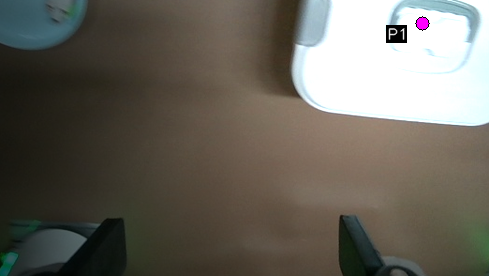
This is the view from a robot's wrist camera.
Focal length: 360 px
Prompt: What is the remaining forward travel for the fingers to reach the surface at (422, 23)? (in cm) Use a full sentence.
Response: Counting only the direction the gripper points, the surface at (422, 23) is ahead of the jaw tips by 30.1cm.

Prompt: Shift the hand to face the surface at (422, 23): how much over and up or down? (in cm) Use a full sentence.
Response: For a straight-on approach to the surface at (422, 23), shift the end effector 21.8cm to the right and 11.7cm up.

